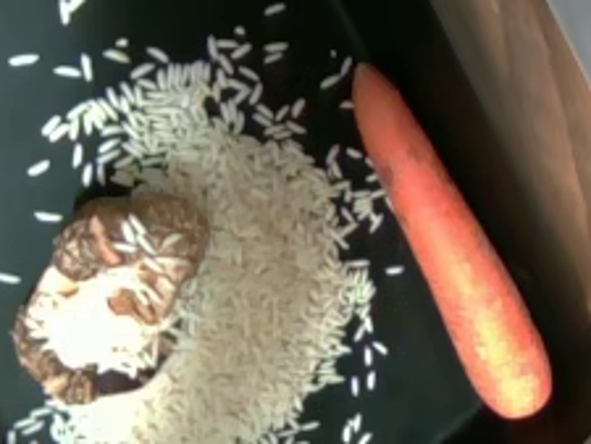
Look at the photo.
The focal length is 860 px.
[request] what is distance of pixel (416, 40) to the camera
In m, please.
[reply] I'd say 0.253 meters.
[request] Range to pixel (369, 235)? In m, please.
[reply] About 0.285 meters.
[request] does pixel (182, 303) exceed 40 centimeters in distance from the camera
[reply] no
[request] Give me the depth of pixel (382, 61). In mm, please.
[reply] I'd estimate 268 millimeters.
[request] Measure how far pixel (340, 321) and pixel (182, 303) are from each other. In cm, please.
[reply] I'd say 5.8 centimeters.
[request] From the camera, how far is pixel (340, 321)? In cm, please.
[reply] I'd estimate 28.8 centimeters.
